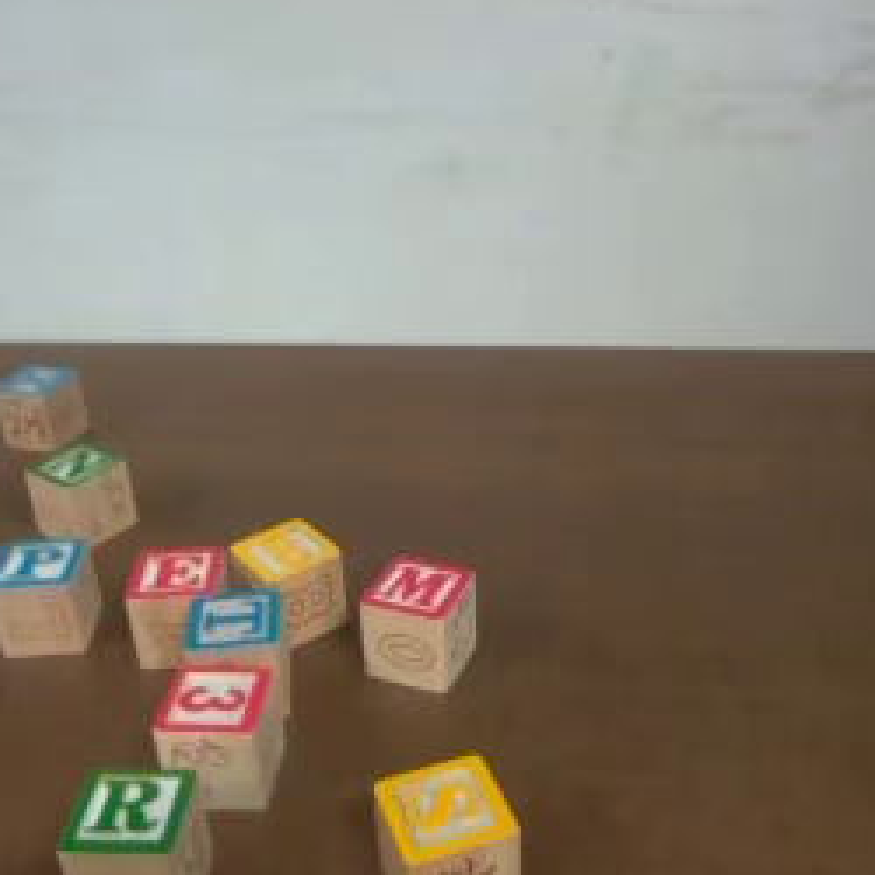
The estimated width of the yellow block @ <442, 806> is three centimetres.
The yellow block @ <442, 806> appears at a camera distance of twenty-nine centimetres.
